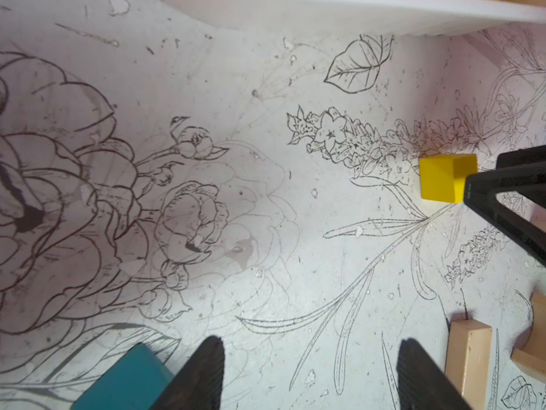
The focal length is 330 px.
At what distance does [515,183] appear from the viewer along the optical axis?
5.31 inches

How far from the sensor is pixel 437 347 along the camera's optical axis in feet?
0.724

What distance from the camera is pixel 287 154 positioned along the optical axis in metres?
0.159

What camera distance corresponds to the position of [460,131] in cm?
21.5

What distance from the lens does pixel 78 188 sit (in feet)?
0.415

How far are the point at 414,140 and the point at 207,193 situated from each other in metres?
0.132

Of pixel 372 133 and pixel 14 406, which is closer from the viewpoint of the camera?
pixel 14 406

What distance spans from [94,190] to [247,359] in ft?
0.313

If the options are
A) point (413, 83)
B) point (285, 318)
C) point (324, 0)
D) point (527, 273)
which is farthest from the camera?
point (527, 273)

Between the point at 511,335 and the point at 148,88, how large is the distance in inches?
12.54

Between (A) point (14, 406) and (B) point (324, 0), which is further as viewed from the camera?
(A) point (14, 406)

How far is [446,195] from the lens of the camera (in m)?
0.186

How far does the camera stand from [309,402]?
17.8 centimetres

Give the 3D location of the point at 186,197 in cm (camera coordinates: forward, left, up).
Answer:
(14.2, 3.5, 0.4)

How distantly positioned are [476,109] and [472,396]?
18.9 cm

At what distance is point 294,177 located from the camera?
0.162m

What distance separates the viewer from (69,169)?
0.408 feet

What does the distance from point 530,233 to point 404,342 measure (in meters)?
0.091

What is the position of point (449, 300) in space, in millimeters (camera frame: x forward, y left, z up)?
(223, -126, -63)

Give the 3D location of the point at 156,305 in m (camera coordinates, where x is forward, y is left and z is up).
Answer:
(0.142, 0.045, -0.037)

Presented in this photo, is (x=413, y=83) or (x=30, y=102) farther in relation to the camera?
(x=413, y=83)

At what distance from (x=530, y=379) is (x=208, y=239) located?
32.4 cm

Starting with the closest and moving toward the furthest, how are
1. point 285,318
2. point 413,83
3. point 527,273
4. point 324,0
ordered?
point 324,0, point 285,318, point 413,83, point 527,273
